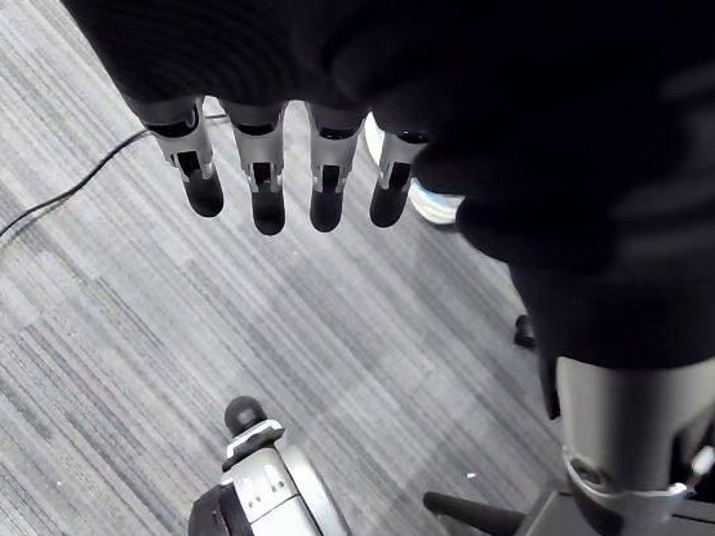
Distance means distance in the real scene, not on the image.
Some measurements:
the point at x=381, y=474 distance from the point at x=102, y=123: 28.6in
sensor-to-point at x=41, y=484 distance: 19.6in
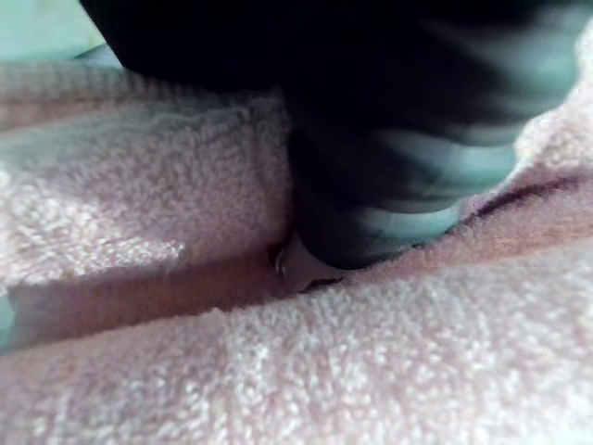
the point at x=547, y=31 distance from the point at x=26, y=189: 5.9in
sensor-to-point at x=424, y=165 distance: 3.8in
